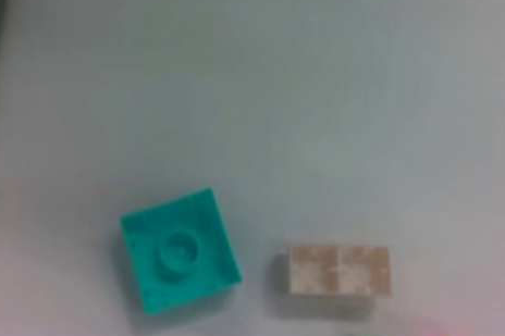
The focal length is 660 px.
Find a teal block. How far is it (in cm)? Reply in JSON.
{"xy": [183, 258], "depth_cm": 21.2}
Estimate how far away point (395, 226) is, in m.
0.22
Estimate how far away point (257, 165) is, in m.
0.23
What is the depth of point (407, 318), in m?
0.21
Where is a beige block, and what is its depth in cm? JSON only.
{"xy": [323, 270], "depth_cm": 20.8}
